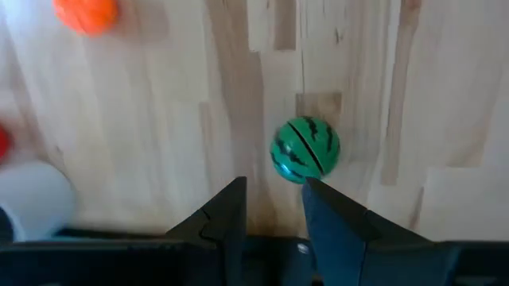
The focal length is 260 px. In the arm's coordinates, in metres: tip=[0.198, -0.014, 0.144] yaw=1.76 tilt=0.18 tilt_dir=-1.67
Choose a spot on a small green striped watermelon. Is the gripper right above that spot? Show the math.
Small green striped watermelon: pixel (306, 149)
Where the gripper would land: (293, 127)
Error right in the image ≈ 0.012 m
Error up in the image ≈ -0.016 m
Image right, in the arm's axes = (cos(yaw), sin(yaw)) = (cos(1.76), sin(1.76)) = (-0.188, 0.982)
Image up, in the arm's axes = (-sin(yaw), cos(yaw)) = (-0.982, -0.188)
Move = error right × image right + error up × image up = 0.012 × (-0.188, 0.982) + (-0.016) × (-0.982, -0.188) = (0.013, 0.015) m
Target = tip + move = (0.198, -0.014) + (0.013, 0.015) = (0.211, 0.001) m
Length of the move = √(0.013² + 0.015²) = 0.01985 m
Lined up (within 0.02 m)? 0.01985 < 0.02, so yes
